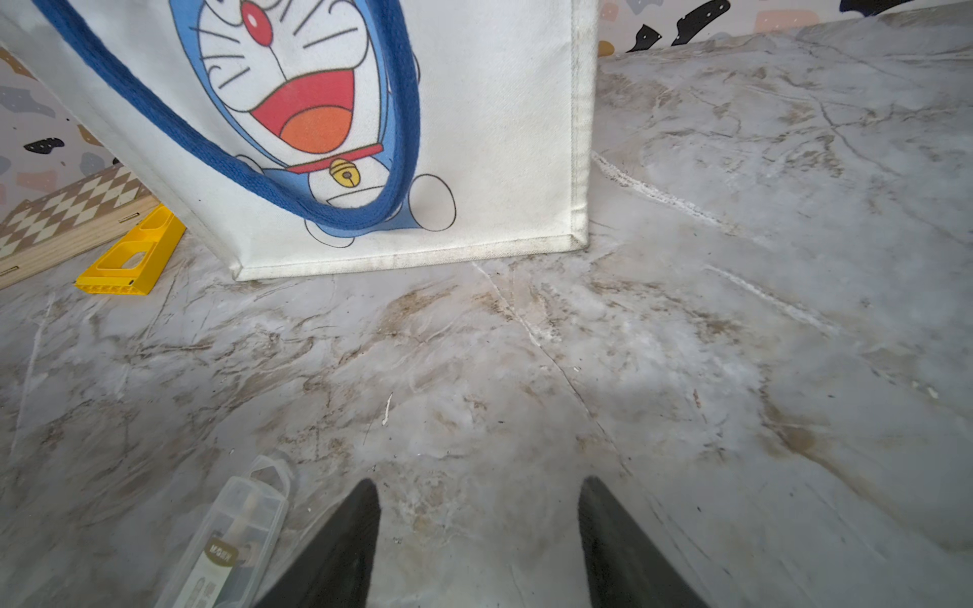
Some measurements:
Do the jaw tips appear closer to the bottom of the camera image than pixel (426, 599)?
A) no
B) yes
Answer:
A
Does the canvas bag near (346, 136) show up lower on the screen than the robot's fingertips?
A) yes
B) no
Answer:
B
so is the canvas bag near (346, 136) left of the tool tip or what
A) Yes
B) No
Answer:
A
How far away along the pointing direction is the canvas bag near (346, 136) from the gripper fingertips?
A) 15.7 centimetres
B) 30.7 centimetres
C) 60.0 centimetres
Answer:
A
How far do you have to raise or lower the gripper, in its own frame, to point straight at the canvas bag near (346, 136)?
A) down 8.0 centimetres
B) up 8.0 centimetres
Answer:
B
